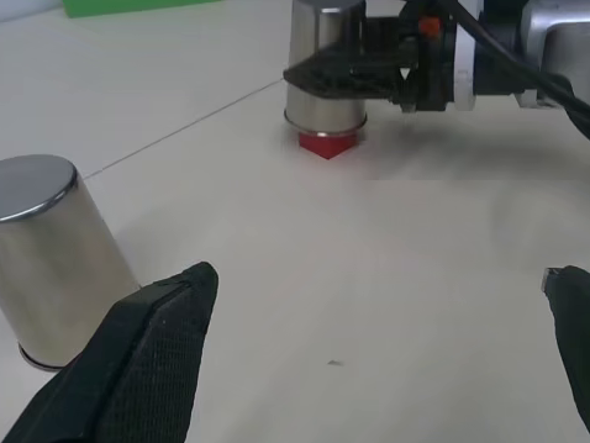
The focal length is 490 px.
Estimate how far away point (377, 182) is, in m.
0.327
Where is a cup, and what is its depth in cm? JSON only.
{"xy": [319, 30], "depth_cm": 29.1}
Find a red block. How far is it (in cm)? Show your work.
Location: (331, 142)
Edge pixels: (300, 146), (357, 143)
Size in the image = sqrt((357 - 300)**2 + (146 - 143)**2) = 57 px
True size ~ 4.2 cm
Distance from the camera = focal length * true size / size in the image = 490 * 4.2 / 57 = 36.1 cm
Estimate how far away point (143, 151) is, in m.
0.359
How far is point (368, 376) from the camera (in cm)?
21.2
